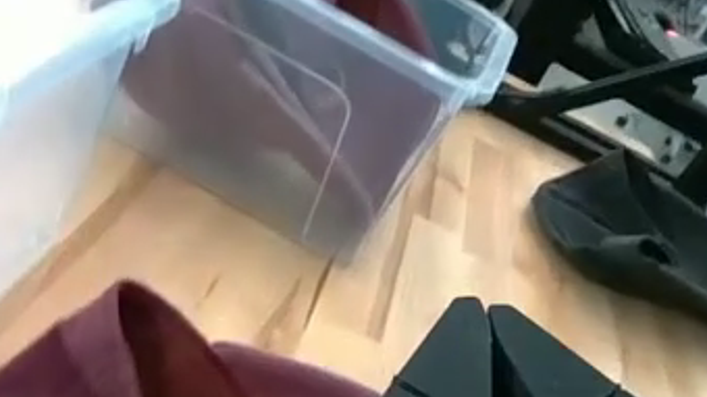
> Still short of the maroon hat at 233,92 after the jaws advance 13 cm straight ahead?
Yes.
> The maroon hat at 233,92 sits on which side of the fingers, left or right?
Left.
